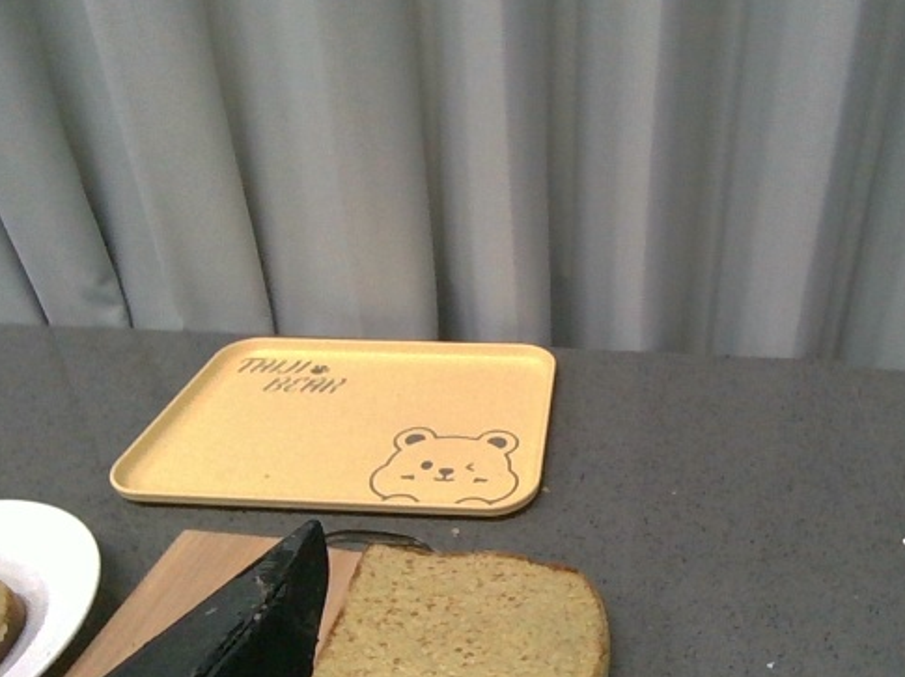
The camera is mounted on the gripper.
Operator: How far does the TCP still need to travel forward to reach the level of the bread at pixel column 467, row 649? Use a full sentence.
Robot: Measured along the approach axis, the fingertips are short of the bread at pixel column 467, row 649 by 0.186 m.
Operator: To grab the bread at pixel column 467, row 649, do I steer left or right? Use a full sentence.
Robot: To grasp the bread at pixel column 467, row 649, the jaws have to slide left.
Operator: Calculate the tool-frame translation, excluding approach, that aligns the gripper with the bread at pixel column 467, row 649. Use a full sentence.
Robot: Move the gripper 0.055 m to the left and 0.247 m down.
